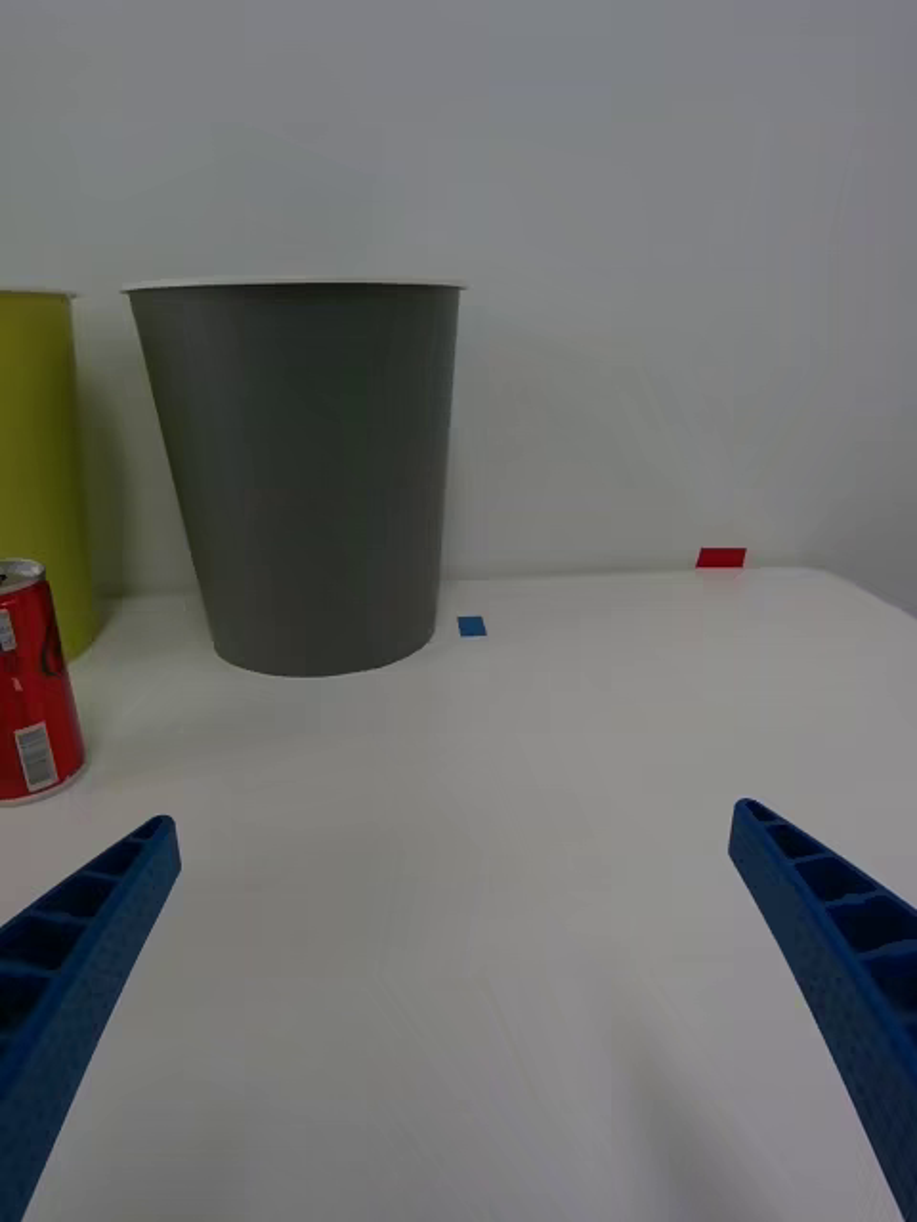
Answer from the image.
width (the gray bin near x=302, y=478) - 0.17 m
lens-to-red can near x=35, y=686 distance - 0.33 m
depth at the gray bin near x=302, y=478 - 0.42 m
